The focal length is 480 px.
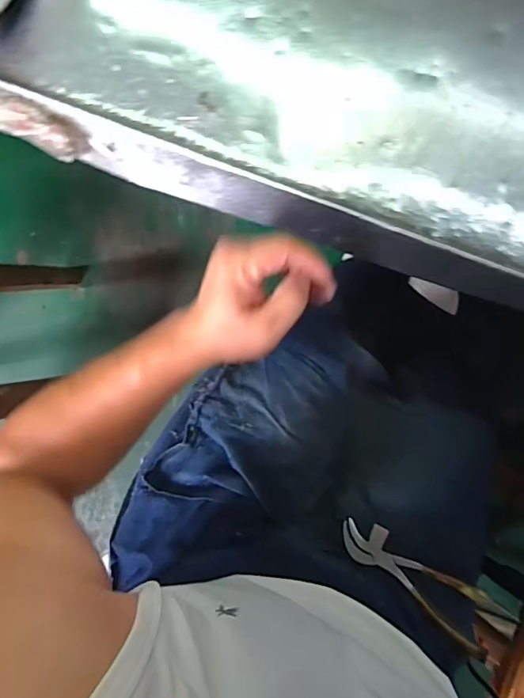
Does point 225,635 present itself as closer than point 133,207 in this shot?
Yes

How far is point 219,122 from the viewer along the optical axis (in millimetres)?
407

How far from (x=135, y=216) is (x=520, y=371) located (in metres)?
0.944

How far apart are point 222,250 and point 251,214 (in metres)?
0.105

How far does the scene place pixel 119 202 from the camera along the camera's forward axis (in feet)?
3.623

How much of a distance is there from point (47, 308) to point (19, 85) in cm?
79.4

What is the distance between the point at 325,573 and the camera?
20.92 inches

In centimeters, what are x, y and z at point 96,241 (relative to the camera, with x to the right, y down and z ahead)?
(-38.5, -25.0, 112.9)

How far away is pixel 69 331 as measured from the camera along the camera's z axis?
45.29 inches

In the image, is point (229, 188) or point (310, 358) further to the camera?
point (310, 358)

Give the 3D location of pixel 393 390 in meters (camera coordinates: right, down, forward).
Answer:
(0.164, 0.052, 0.606)

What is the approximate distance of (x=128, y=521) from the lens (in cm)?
53.1

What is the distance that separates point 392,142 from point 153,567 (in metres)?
0.467

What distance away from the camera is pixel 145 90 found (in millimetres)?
409

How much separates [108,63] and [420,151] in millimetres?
275

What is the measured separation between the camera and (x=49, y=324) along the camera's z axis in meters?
1.146

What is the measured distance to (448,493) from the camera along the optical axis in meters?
0.574

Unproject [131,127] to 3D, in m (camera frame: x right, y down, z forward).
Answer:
(-0.111, -0.188, 0.412)

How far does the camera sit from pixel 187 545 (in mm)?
511

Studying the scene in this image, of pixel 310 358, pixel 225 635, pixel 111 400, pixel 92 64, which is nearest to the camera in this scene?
pixel 225 635

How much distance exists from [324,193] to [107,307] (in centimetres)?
86.7

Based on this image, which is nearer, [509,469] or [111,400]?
[111,400]

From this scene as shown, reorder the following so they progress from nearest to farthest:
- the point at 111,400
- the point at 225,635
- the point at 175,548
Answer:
the point at 225,635 → the point at 111,400 → the point at 175,548
